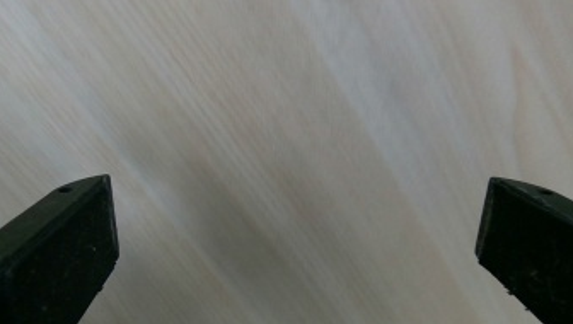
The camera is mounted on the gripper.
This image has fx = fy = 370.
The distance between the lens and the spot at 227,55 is 5.2 in.
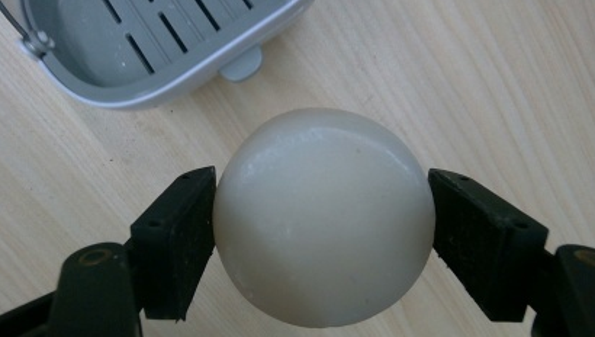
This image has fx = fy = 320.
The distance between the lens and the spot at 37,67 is 6.3 in.
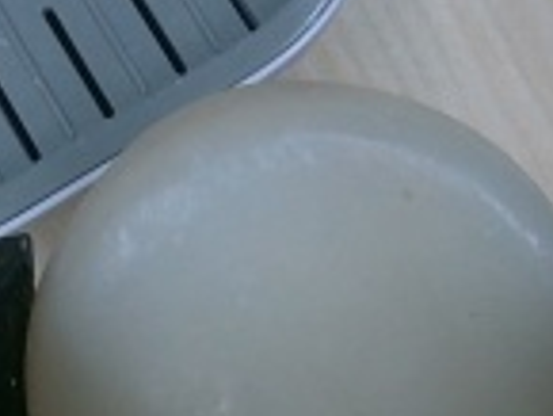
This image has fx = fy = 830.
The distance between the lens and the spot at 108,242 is 3.0 in.
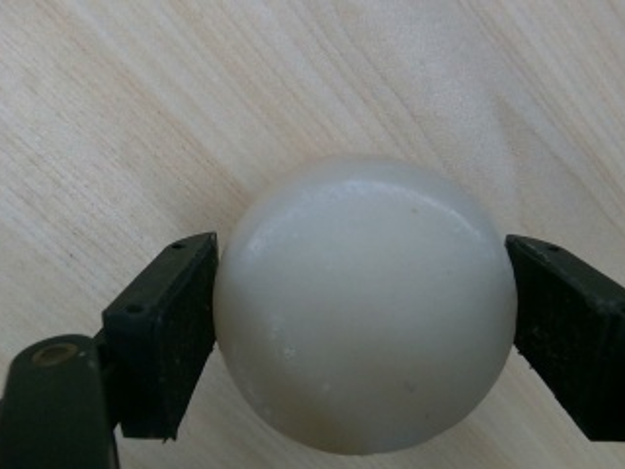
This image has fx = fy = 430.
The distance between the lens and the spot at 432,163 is 4.8 in.
